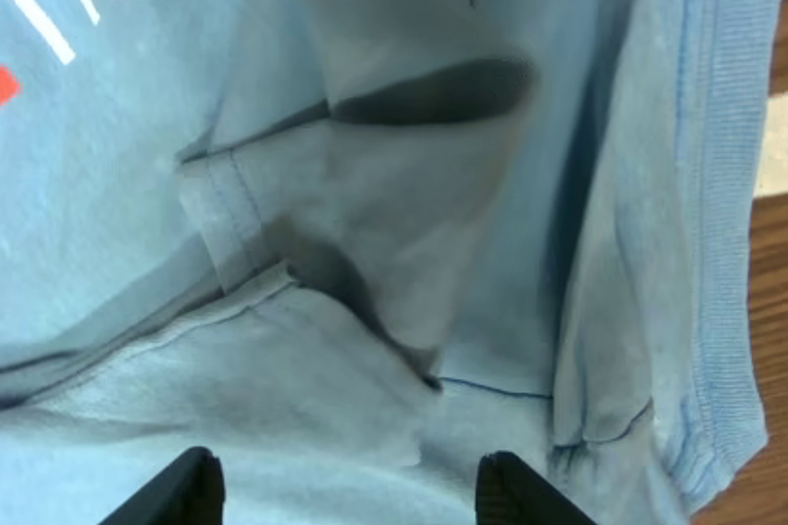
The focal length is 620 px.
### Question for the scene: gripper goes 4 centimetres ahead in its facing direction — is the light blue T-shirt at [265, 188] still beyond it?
yes

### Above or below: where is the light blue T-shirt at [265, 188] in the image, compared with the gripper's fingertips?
above

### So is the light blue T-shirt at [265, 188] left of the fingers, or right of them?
left

